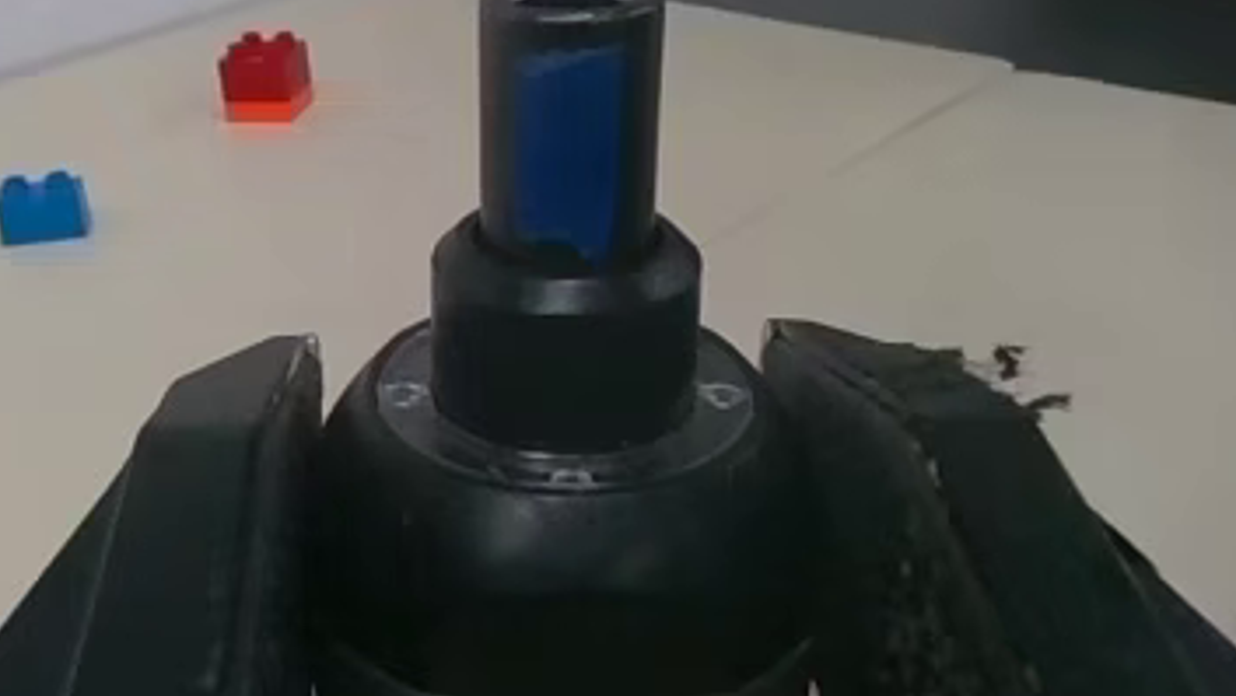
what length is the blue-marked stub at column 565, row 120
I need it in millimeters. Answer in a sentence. The object referred to as the blue-marked stub at column 565, row 120 is roughly 11 millimeters long.
